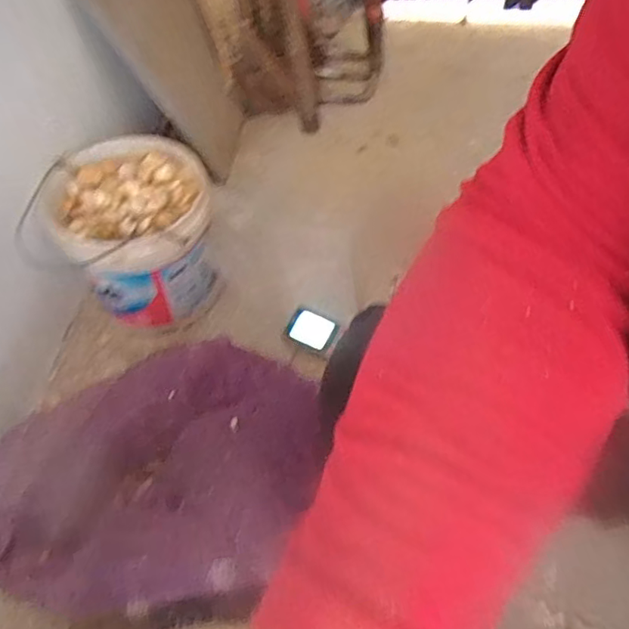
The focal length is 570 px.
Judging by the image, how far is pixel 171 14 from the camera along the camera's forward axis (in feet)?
3.049

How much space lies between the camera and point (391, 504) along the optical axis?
179 millimetres

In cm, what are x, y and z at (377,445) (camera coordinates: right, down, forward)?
(2.1, 4.3, 19.0)

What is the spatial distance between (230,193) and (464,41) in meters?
0.680

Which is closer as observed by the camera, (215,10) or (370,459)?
(370,459)

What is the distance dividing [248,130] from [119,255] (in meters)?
0.537

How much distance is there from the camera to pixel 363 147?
1050mm

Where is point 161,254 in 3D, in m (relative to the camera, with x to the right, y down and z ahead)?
(-0.186, -0.073, 0.695)

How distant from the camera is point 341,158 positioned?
103.9 cm

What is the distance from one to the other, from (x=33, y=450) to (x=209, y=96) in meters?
0.760

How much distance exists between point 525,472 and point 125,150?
0.727 meters

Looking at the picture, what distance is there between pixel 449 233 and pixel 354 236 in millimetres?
692

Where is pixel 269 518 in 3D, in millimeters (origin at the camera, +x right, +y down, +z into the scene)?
(-40, 181, 508)

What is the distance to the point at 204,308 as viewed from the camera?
816 millimetres

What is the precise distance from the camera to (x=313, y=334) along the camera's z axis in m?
0.806

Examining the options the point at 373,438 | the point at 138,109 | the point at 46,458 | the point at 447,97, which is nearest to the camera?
the point at 373,438

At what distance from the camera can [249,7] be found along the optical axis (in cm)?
106.6

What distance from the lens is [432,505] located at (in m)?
0.177

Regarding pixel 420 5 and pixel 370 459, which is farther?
pixel 420 5

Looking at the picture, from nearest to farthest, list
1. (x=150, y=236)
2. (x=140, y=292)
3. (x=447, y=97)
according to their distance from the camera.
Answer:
(x=150, y=236) < (x=140, y=292) < (x=447, y=97)

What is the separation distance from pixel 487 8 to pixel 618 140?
1242 mm

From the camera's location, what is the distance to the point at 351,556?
0.171 metres

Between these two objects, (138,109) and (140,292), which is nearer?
(140,292)
